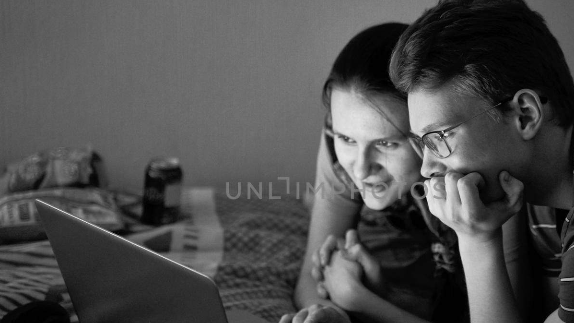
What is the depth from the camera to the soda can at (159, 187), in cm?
163.7
